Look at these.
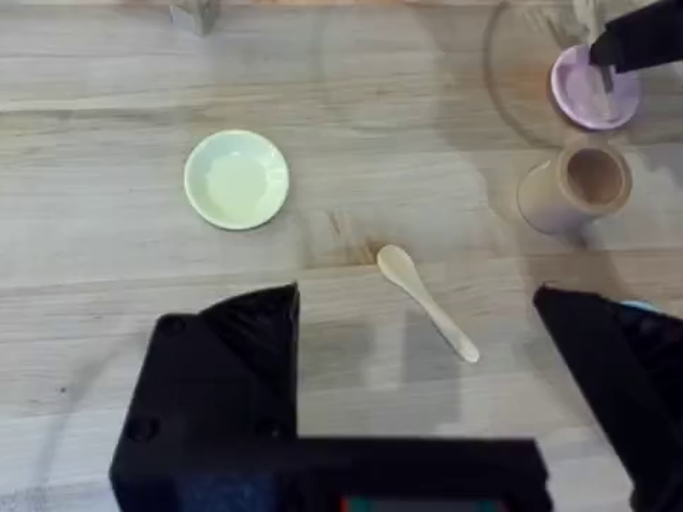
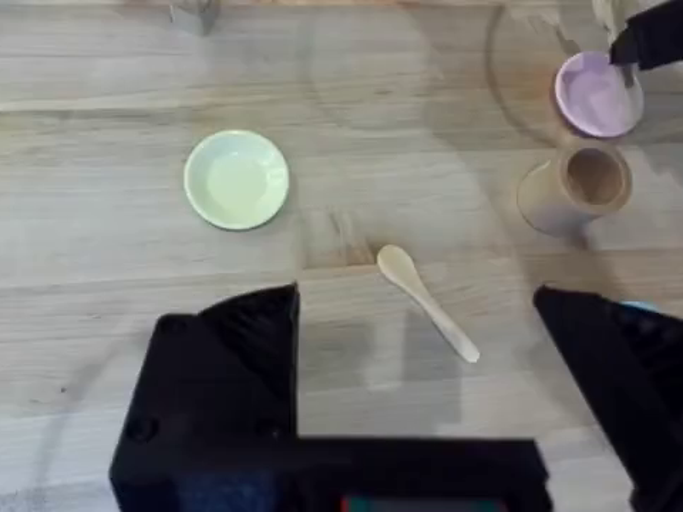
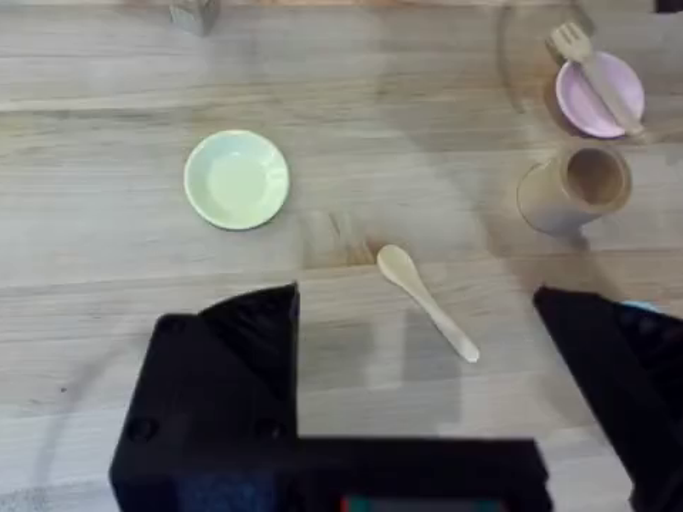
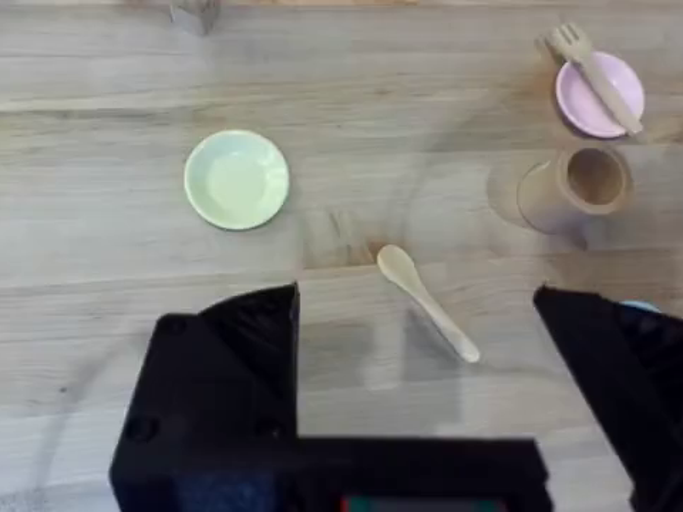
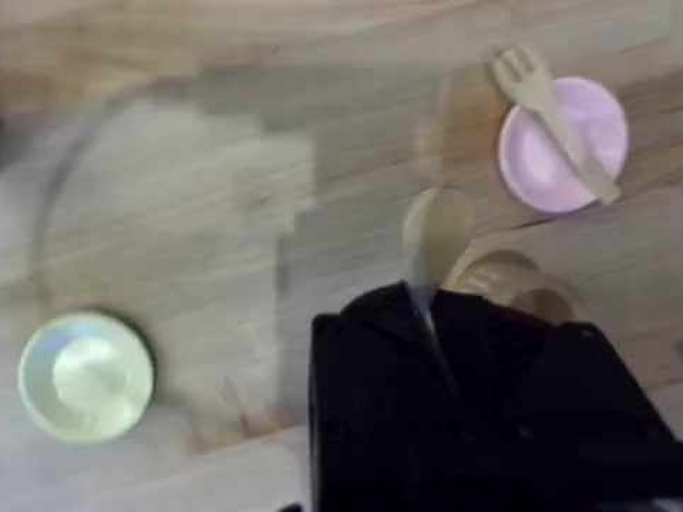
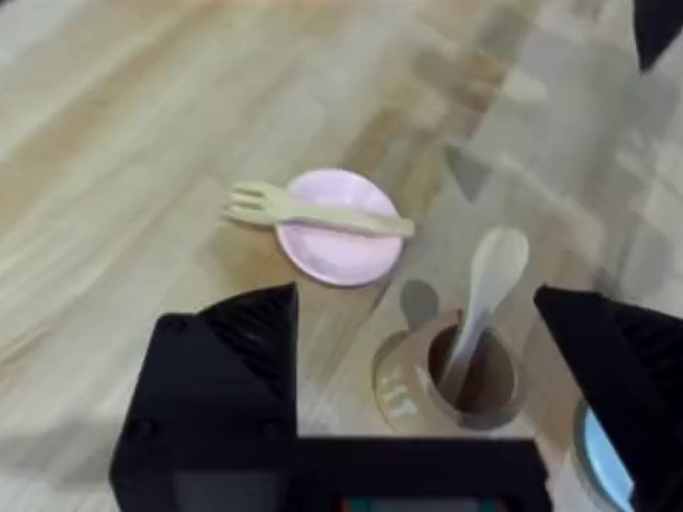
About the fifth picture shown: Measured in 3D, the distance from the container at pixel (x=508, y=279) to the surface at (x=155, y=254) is 20.7 cm.
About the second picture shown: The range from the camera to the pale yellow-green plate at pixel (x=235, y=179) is 39.9 cm.
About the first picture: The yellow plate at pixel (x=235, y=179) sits 39.9 cm from the camera.
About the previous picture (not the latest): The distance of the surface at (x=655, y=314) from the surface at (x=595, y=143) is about 12.7 cm.
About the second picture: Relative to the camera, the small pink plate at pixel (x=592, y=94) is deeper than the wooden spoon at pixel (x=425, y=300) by 6.2 cm.
